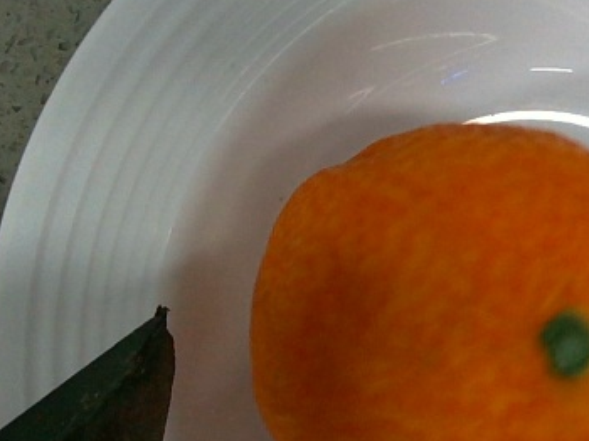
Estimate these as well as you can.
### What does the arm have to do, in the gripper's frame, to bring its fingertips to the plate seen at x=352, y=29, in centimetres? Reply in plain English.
Shift 1.7 cm left, 3.4 cm up and 5.5 cm forward.

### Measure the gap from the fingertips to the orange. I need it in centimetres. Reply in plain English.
It measures 1.9 cm.

